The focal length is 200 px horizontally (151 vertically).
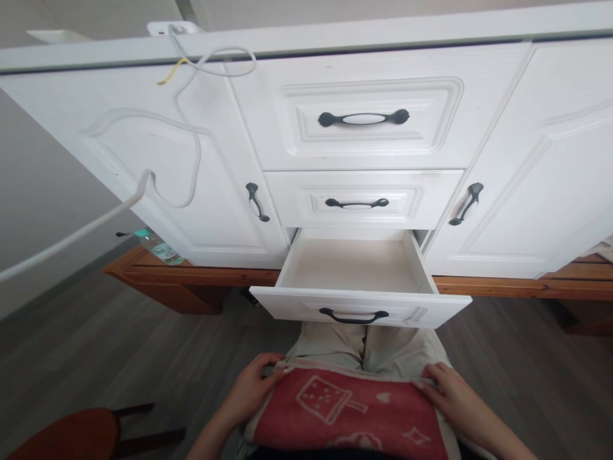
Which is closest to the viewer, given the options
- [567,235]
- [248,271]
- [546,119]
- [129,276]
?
[546,119]

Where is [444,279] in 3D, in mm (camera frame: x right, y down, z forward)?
(475, 228, 632)

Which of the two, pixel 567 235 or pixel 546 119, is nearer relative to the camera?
pixel 546 119

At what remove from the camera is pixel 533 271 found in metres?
0.558

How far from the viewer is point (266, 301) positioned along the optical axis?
43.7cm

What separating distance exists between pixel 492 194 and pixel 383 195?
0.731ft

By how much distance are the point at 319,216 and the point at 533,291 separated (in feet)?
2.651

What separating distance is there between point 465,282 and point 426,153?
2.011ft

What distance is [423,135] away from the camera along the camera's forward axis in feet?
0.987

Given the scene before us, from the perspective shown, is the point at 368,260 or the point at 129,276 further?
the point at 129,276

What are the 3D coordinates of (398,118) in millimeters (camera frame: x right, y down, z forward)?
(137, -221, 275)

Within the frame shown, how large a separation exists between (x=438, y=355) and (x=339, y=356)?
0.225 meters

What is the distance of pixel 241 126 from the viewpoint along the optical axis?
350mm

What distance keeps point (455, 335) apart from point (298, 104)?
1301 mm

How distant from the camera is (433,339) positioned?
463mm

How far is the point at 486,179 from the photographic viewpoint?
0.342m

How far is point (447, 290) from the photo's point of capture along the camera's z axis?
2.067ft

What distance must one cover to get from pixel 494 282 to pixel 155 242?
4.112ft

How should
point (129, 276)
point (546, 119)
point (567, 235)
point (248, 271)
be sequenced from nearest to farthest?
1. point (546, 119)
2. point (567, 235)
3. point (248, 271)
4. point (129, 276)

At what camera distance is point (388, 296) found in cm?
35.7

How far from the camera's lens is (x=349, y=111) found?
294 millimetres

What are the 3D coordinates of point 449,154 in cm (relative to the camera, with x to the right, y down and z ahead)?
(25.3, -17.6, 31.6)

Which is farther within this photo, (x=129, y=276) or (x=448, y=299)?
(x=129, y=276)
